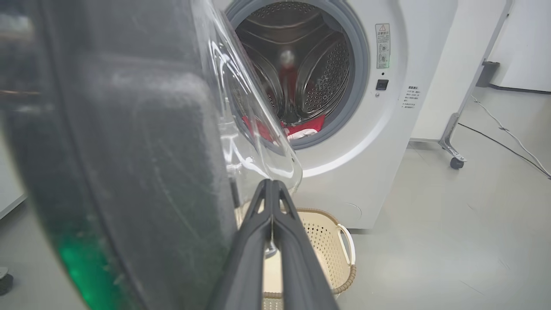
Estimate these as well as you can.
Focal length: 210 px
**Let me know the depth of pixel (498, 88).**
2448 mm.

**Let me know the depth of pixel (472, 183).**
903 mm.

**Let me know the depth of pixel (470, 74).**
915 mm.

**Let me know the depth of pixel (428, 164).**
1037 mm.

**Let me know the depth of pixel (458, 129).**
1400 mm.

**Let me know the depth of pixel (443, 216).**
741 mm.

